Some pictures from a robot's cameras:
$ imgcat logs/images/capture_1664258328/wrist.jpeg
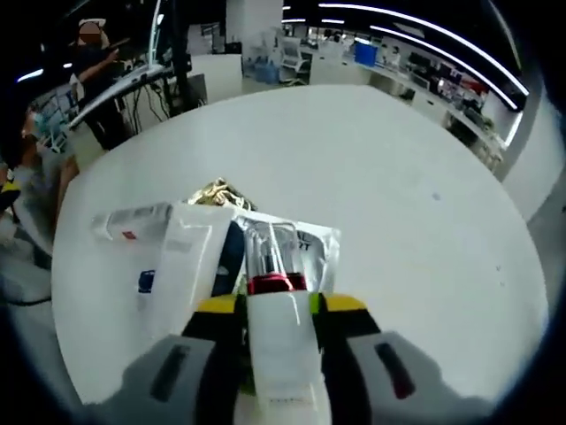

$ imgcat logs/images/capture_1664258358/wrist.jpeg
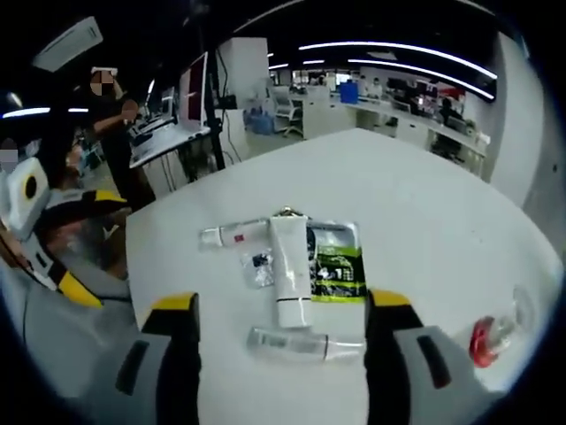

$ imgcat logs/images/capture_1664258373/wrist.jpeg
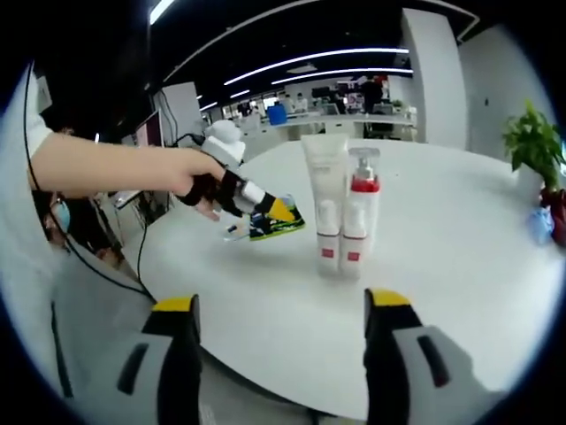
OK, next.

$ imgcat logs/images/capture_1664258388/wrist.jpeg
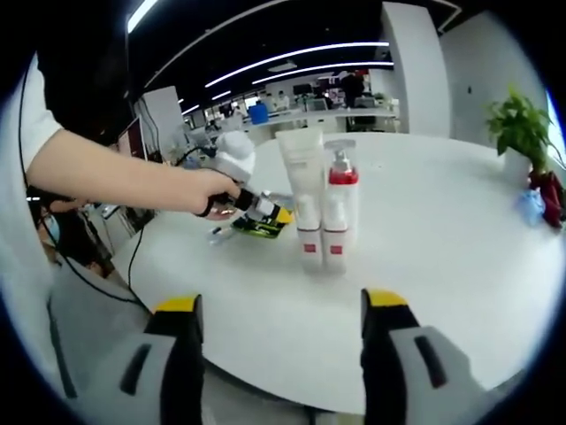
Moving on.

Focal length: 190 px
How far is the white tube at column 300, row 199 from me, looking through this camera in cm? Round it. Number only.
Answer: 21
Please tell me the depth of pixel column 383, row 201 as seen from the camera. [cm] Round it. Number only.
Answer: 36
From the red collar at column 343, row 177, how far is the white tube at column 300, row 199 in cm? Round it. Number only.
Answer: 6
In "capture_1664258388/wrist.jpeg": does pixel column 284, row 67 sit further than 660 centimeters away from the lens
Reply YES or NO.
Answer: NO.
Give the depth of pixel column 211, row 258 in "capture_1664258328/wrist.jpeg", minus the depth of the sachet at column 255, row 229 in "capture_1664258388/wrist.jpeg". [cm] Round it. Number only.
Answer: -24
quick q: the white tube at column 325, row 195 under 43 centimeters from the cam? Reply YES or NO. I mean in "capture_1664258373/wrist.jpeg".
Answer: YES.
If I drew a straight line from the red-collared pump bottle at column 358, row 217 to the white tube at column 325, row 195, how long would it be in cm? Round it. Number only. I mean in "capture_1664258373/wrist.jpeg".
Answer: 7
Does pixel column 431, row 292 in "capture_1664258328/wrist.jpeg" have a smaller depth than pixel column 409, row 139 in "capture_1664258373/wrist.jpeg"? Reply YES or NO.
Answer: YES.
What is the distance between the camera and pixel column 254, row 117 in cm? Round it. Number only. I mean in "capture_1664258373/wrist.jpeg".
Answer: 298
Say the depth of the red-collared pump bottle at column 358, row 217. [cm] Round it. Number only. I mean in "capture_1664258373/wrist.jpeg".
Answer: 19
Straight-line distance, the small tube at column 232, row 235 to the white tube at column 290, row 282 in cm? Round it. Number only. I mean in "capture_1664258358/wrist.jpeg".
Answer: 13
